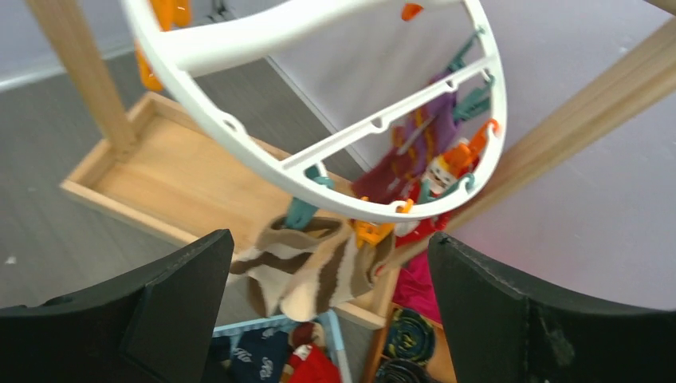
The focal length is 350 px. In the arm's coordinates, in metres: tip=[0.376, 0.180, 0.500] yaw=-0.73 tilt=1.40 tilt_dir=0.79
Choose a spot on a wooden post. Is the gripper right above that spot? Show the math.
Wooden post: at (60, 16)
Going straight down, the gripper lands at: (249, 347)
Error right in the image ≈ -0.263 m
Error up in the image ≈ 0.304 m
Image right, in the arm's axes = (cos(yaw), sin(yaw)) = (cos(-0.73), sin(-0.73)) = (0.745, -0.667)
Image up, in the arm's axes = (-sin(yaw), cos(yaw)) = (0.667, 0.745)
Move = error right × image right + error up × image up = -0.263 × (0.745, -0.667) + 0.304 × (0.667, 0.745) = (0.007, 0.402) m
Target = tip + move = (0.376, 0.180) + (0.007, 0.402) = (0.383, 0.582) m
Length of the move = √(0.007² + 0.402²) = 0.402 m
Lined up (within 0.02 m)? 0.402 ≥ 0.02, so no
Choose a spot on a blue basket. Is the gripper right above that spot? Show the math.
Blue basket: at (332, 331)
Going straight down, the gripper lands at: (249, 347)
Error right in the image ≈ 0.117 m
Error up in the image ≈ 0.020 m
Image right, in the arm's axes = (cos(yaw), sin(yaw)) = (cos(-0.73), sin(-0.73)) = (0.745, -0.667)
Image up, in the arm's axes = (-sin(yaw), cos(yaw)) = (0.667, 0.745)
Move = error right × image right + error up × image up = 0.117 × (0.745, -0.667) + 0.020 × (0.667, 0.745) = (0.101, -0.063) m
Target = tip + move = (0.376, 0.180) + (0.101, -0.063) = (0.477, 0.117) m
Length of the move = √(0.101² + (-0.063)²) = 0.119 m
Lined up (within 0.02 m)? 0.119 ≥ 0.02, so no
